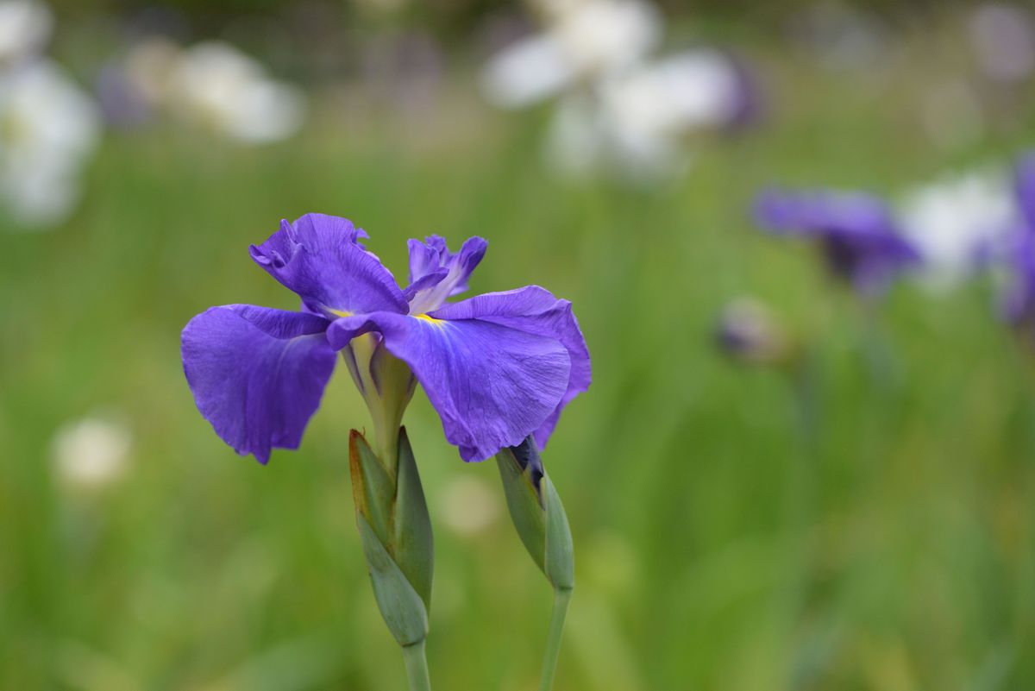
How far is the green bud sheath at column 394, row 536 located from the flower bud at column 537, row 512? 45 millimeters
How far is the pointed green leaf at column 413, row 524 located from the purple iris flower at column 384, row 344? 57 millimeters
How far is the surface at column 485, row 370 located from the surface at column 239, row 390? 74 millimeters
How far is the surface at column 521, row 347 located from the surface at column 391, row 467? 59 millimeters
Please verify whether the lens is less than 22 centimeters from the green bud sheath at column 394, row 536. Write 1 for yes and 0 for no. 0
